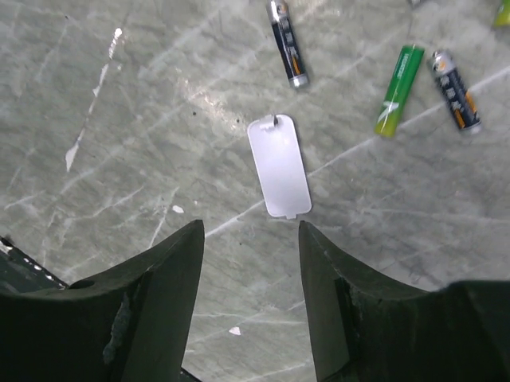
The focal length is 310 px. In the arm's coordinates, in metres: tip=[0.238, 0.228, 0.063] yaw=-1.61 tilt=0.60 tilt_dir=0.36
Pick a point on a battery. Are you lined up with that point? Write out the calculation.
Battery: at (443, 68)
Spot straight below the gripper: (272, 195)
Error right in the image: about 0.081 m
Error up in the image: about 0.072 m
Image right, in the arm's axes = (cos(yaw), sin(yaw)) = (cos(-1.61), sin(-1.61)) = (-0.039, -0.999)
Image up, in the arm's axes = (-sin(yaw), cos(yaw)) = (0.999, -0.039)
Move = error right * image right + error up * image up = 0.081 * (-0.039, -0.999) + 0.072 * (0.999, -0.039) = (0.069, -0.084) m
Goal = tip + move = (0.238, 0.228) + (0.069, -0.084) = (0.307, 0.144) m
Distance to move = sqrt(0.069^2 + (-0.084)^2) = 0.109 m
Lined up (within 0.02 m)? 0.109 >= 0.02, so no
